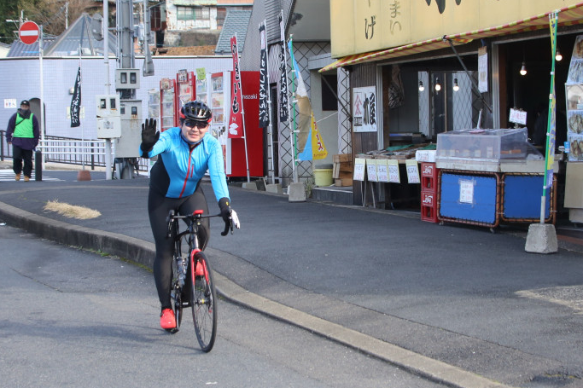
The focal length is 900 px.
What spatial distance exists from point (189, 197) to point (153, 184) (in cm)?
29

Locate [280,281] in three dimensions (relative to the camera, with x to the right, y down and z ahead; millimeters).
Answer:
(-107, 848, 8750)

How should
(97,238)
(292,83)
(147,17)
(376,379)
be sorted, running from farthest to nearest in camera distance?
(147,17), (292,83), (97,238), (376,379)

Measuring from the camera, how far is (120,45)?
1955cm

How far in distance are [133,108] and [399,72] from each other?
663 cm

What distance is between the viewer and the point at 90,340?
6.74 meters

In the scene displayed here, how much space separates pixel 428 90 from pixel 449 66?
2847mm

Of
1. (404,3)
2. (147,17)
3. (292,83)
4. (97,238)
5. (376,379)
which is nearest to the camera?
(376,379)

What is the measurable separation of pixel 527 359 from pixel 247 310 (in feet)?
9.22

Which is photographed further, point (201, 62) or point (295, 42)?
point (201, 62)

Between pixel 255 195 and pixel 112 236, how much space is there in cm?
622

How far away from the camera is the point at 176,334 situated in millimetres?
6978

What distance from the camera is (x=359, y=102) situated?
15.6m

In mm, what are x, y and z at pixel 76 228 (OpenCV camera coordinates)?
(-2907, 470, 12201)

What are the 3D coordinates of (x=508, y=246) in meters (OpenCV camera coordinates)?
(2.49, 0.59, 10.34)

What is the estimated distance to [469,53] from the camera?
13.3 m

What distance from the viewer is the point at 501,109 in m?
12.5

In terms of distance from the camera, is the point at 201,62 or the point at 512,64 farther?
the point at 201,62

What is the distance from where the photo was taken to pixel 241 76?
19.7 meters

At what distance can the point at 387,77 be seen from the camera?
51.6 ft

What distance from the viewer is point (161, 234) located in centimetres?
678

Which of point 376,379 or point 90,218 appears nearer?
point 376,379

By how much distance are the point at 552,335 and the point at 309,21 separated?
13.5 m
